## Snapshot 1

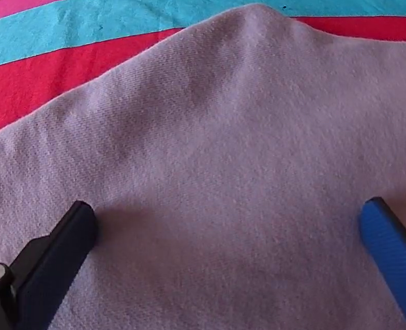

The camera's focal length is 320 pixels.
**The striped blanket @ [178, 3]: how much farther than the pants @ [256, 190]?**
3.8 centimetres.

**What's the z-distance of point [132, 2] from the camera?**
14.3 centimetres.

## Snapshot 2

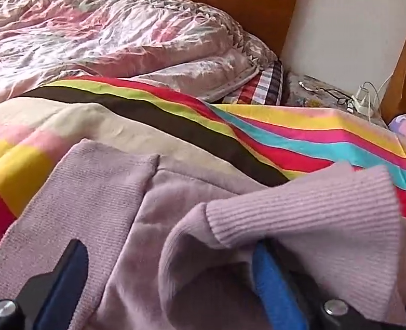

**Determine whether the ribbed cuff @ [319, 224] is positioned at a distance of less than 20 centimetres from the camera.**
Yes.

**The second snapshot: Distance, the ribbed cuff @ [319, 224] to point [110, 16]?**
125.3 centimetres.

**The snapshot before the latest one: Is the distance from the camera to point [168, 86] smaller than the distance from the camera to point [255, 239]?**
No.

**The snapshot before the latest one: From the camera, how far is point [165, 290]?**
9.1 centimetres.

